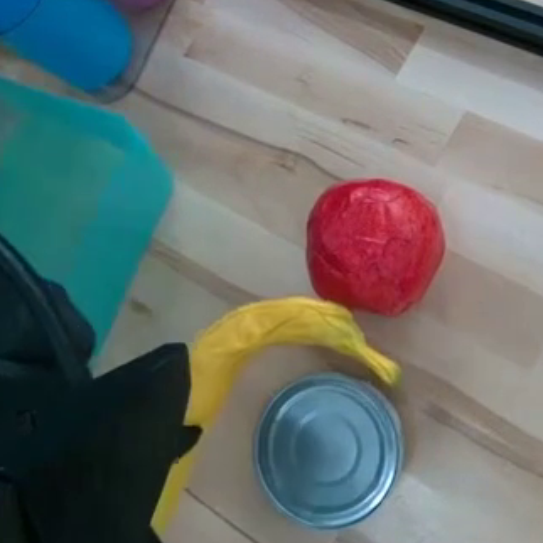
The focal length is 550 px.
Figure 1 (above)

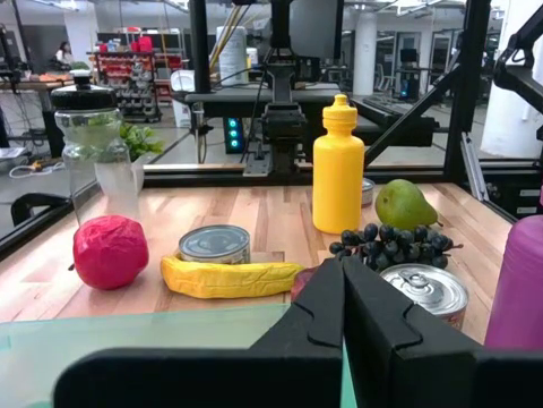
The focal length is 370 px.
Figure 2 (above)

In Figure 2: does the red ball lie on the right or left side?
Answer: Left
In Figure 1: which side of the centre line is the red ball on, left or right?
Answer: Right
